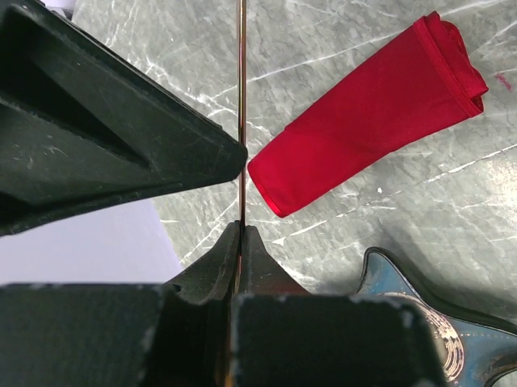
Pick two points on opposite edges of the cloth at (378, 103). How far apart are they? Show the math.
Actual span ≈ 24.2 cm
Opposite edges: (250, 172), (467, 56)
Apparent span = √((467 - 250)² + (172 - 56)²) = 246 px
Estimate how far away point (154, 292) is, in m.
0.034
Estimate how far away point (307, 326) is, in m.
0.031
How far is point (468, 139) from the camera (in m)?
0.255
